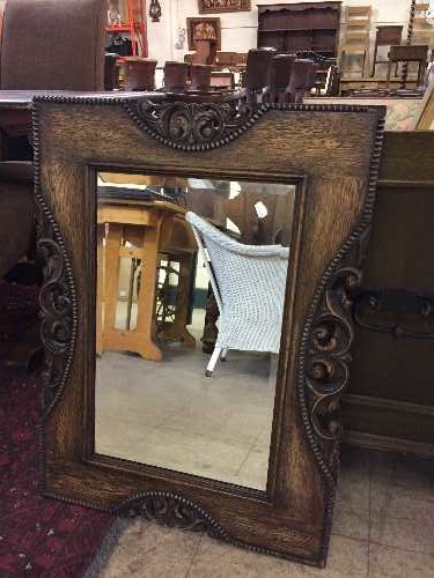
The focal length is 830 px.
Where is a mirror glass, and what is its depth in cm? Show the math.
Location: (190, 321)
Edge pixels: (190, 178), (190, 472)
Span in the image = 472 - 178 = 294 px
Real span ≈ 55.4 cm
Depth = focal length * real span / span in the image = 830 * 55.4 / 294 = 156.4 cm
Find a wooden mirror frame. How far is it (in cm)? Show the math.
Location: (308, 304)
Edge pixels: (200, 106), (218, 536)
Span in the image = sqrt((218 - 200)^2 + (536 - 106)^2) = 430 px
Real span ≈ 76.7 cm
Depth = focal length * real span / span in the image = 830 * 76.7 / 430 = 148.0 cm
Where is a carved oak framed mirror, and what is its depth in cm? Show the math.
Location: (200, 299)
Edge pixels: (197, 105), (214, 535)
Span in the image = sqrt((214 - 197)^2 + (535 - 105)^2) = 430 px
Real span ≈ 79.3 cm
Depth = focal length * real span / span in the image = 830 * 79.3 / 430 = 153.1 cm
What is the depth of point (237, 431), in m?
1.567
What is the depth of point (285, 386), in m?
1.485
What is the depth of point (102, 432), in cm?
162.4
